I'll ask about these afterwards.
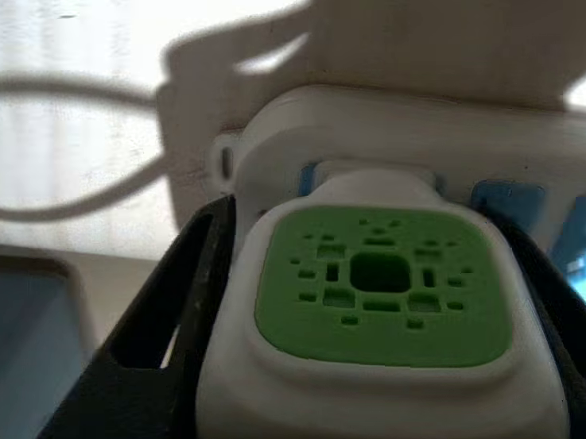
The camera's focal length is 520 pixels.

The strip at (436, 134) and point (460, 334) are 62 millimeters apart.
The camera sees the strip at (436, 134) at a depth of 123 millimeters.
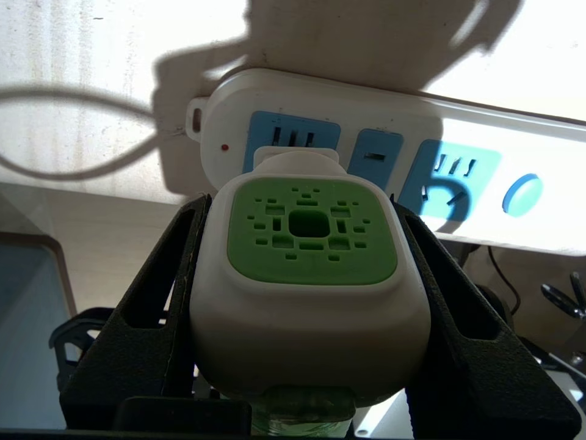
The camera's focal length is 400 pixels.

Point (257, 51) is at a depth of 164 millimeters.
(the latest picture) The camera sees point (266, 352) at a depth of 71 millimeters.
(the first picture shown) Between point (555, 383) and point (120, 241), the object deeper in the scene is point (120, 241).
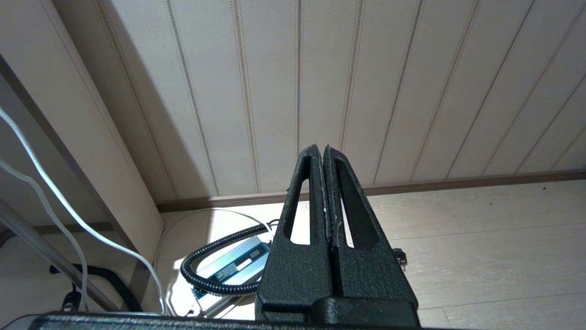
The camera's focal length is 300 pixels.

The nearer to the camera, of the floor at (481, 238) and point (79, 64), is point (79, 64).
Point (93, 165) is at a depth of 568 millimeters.
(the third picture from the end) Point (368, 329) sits 74 millimeters from the camera.
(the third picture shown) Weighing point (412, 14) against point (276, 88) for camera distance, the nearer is point (412, 14).
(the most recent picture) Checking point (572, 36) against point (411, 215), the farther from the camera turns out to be point (411, 215).
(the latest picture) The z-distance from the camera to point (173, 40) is 568 millimeters.
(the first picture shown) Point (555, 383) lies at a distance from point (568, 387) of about 4 millimeters.
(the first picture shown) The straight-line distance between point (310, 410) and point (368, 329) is 14 millimeters.
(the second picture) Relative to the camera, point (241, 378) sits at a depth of 75 millimeters.
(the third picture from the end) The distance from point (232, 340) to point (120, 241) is 116 millimeters.
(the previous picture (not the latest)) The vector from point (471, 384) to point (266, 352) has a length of 34 millimeters.
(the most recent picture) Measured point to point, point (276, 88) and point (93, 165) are 394 millimeters apart.
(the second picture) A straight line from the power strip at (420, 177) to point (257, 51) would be 86 millimeters long.
